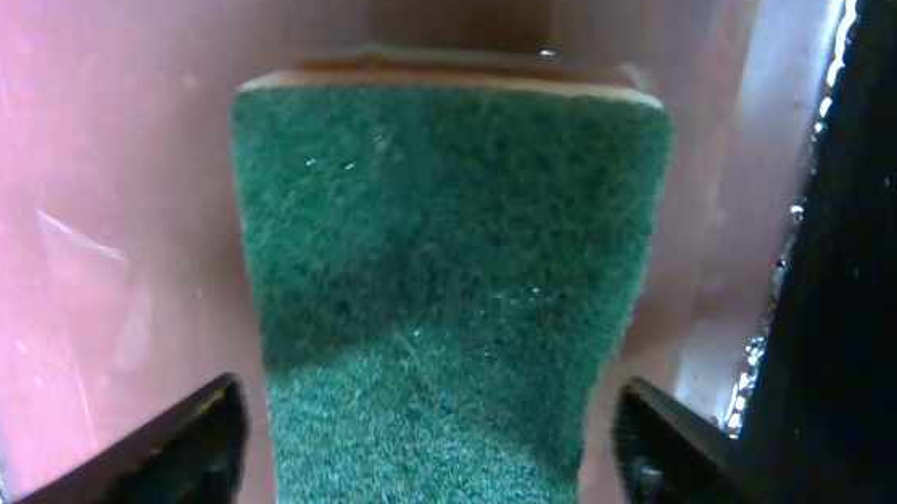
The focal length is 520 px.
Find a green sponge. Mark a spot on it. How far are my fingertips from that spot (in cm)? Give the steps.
Where the fingertips would meet: at (427, 403), depth ~ 9.5 cm
Green sponge: at (450, 203), depth ~ 6.8 cm
Ahead = object depth - fingertip depth = 6.8 - 9.5 = -2.7 cm
Right of the fingertips ~ 0.3 cm
Down from the fingertips ~ -3.6 cm
Distance = sqrt(ahead**2 + right**2 + down**2) = sqrt((-2.7)**2 + 0.3**2 + (-3.6)**2) = 4.5 cm
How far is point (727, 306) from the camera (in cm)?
10.1
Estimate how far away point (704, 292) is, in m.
0.101
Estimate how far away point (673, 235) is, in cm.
9.7
